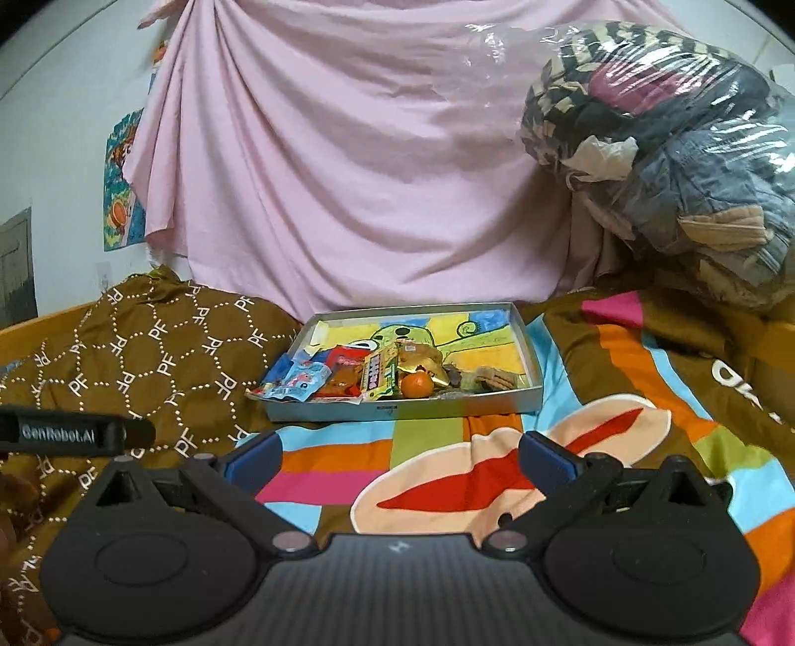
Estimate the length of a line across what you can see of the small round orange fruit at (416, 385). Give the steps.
True size ~ 3.7 cm
Edge pixels: (401, 393), (431, 379)
Apparent size = sqrt((431 - 401)**2 + (393 - 379)**2) = 33 px
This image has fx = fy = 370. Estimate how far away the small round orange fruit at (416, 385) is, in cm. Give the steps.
Depth = focal length * true size / apparent size = 370 * 3.7 / 33 = 41.5 cm
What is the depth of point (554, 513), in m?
0.063
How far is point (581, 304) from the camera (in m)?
0.475
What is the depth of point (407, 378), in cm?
41.7
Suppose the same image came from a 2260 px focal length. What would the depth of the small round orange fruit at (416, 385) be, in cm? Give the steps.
Depth = focal length * true size / apparent size = 2260 * 3.7 / 33 = 253.4 cm
